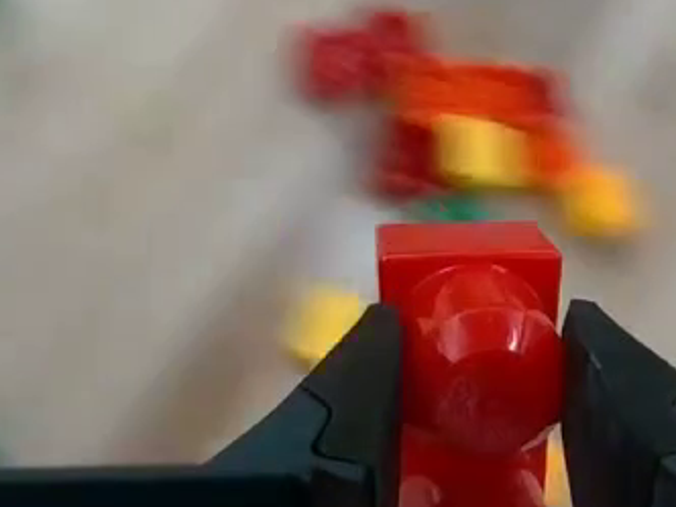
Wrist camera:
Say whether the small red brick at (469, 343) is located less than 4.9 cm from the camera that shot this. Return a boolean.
False
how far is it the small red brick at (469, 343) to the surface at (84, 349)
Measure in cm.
Roughly 23 cm.
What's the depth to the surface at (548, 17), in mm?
Roughly 369 mm.
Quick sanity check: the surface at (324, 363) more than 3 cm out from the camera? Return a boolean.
True
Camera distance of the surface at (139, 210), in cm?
Roughly 30 cm.
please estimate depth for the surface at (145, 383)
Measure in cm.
Roughly 29 cm.
